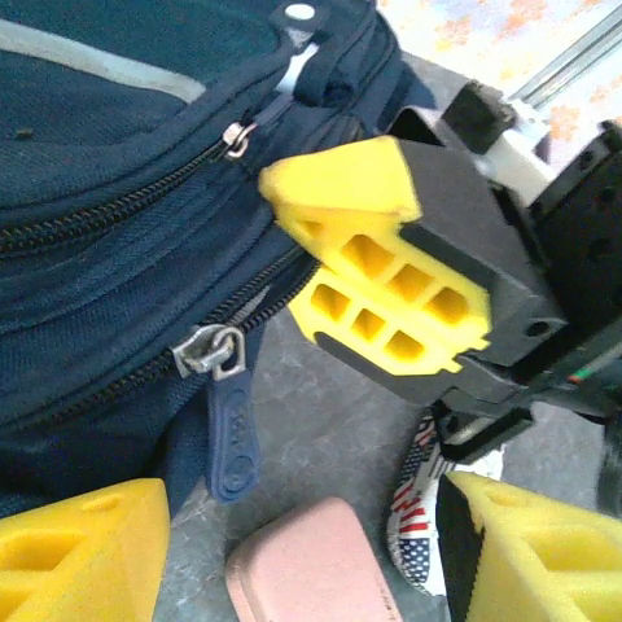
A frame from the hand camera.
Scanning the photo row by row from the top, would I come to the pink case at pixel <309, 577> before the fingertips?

No.

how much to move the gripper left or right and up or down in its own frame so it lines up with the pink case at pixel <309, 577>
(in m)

Move the gripper 0.004 metres right and 0.142 metres down.

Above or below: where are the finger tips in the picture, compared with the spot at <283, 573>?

In the picture, the finger tips are above the spot at <283, 573>.

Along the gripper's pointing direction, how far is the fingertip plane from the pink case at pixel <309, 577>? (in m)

The pink case at pixel <309, 577>: 0.089 metres.

